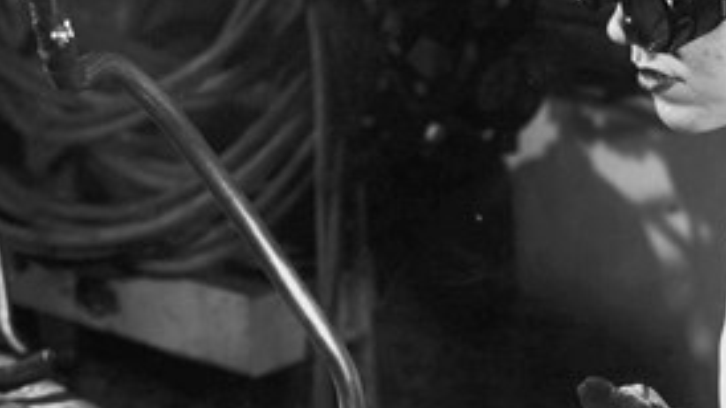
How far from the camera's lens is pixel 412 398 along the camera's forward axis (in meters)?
3.33

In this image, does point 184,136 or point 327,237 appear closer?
point 184,136

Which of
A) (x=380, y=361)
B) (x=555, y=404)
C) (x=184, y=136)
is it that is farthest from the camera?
(x=380, y=361)

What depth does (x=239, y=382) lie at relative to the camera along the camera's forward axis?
3.71 m

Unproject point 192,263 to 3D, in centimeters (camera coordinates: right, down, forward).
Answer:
(-35, 12, 354)

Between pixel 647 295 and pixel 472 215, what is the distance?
0.64 metres

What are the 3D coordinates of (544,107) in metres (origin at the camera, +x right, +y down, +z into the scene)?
(0.38, -0.20, 3.53)

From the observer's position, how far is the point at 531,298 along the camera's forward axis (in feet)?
10.0

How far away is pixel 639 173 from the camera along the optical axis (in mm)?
3236

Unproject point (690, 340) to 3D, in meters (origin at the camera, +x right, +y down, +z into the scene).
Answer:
(0.55, 0.23, 2.84)

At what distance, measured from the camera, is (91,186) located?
3.69 m

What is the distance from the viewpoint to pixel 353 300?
346 cm

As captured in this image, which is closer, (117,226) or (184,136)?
(184,136)

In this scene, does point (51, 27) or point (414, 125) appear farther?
point (414, 125)

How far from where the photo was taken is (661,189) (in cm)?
316

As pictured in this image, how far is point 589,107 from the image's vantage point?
3426 mm

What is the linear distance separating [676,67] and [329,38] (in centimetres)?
197

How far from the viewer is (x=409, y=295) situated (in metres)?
3.59

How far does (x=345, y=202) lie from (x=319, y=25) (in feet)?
1.21

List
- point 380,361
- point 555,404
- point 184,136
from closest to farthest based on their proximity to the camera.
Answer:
point 184,136
point 555,404
point 380,361

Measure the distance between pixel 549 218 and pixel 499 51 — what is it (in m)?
0.39

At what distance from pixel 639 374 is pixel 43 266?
1569 millimetres

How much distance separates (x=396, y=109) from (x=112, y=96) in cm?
58
